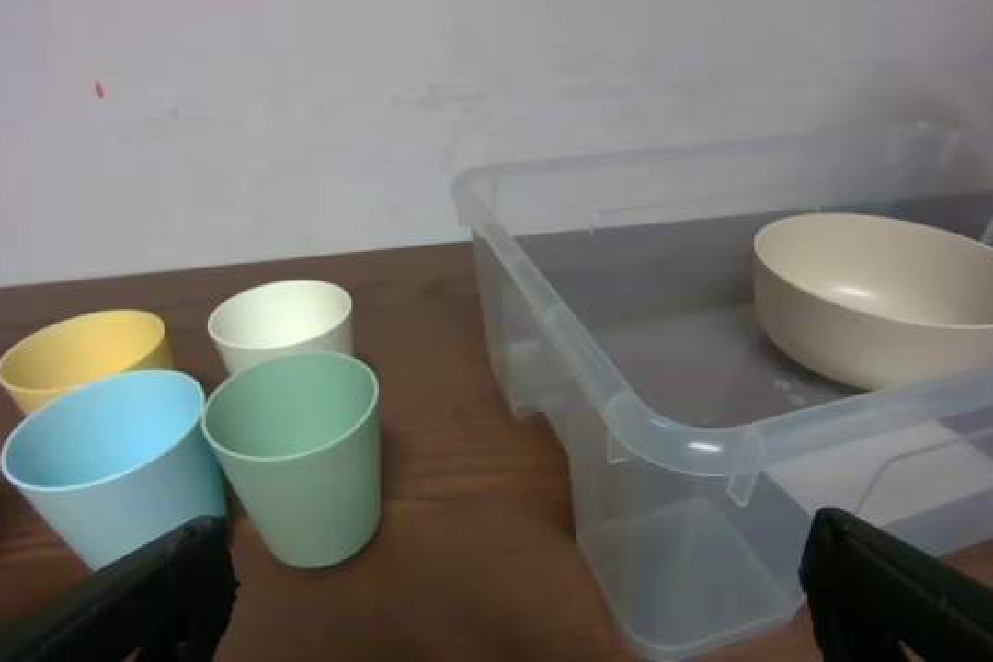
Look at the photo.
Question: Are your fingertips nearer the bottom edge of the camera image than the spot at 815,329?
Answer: yes

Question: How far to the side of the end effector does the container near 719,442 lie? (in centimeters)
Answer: right: 5.9 cm

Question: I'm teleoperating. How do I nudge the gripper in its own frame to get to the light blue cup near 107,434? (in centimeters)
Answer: left: 19.2 cm, then down: 9.8 cm, then forward: 16.4 cm

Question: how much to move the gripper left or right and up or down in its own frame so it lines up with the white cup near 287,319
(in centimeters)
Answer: left: 13.3 cm, then down: 8.1 cm

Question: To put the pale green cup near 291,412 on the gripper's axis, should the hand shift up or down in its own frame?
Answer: down

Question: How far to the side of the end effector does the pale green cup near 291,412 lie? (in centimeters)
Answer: left: 11.0 cm

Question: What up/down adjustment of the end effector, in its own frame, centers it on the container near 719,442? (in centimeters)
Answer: down: 2.7 cm

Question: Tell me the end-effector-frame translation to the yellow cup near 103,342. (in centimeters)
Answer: left: 22.8 cm, then down: 8.1 cm, then forward: 22.8 cm

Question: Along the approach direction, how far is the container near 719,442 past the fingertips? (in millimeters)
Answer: 63 mm

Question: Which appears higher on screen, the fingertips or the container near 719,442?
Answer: the container near 719,442

